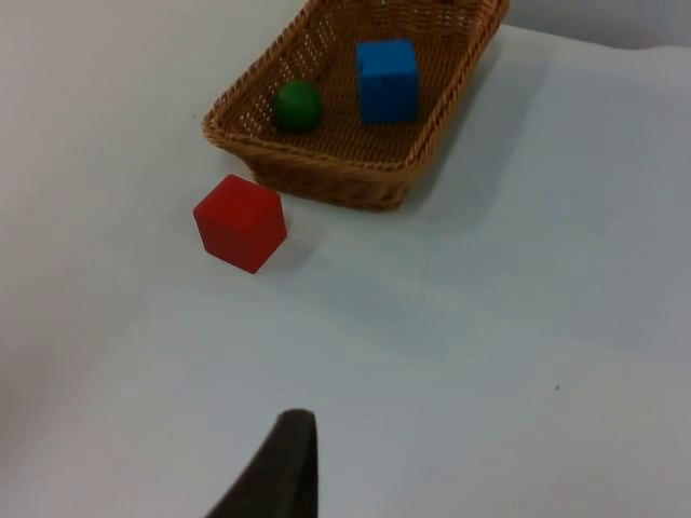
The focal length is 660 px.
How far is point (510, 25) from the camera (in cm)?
75.2
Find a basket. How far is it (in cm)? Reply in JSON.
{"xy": [353, 164], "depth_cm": 49.1}
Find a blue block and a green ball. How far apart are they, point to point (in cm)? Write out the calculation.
Blue block: pixel (387, 65), depth ≈ 56.4 cm
Green ball: pixel (298, 108), depth ≈ 57.3 cm
Gap in the image plane ≈ 8.4 cm
Depth gap = 57.3 − 56.4 = 0.9 cm
Distance = √(gap in the image plane² + depth gap²) = √(8.4² + 0.9²) = 8.4 cm
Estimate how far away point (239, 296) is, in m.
0.499
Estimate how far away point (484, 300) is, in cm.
48.3
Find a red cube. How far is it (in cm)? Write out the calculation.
Position in the image: (241, 223)
Edge pixels: (209, 194), (273, 250)
Span in the image = √((273 − 209)² + (250 − 194)²) = 85 px
True span ≈ 6.5 cm
Depth = focal length × true span ÷ span in the image = 660 × 6.5 ÷ 85 = 50.5 cm
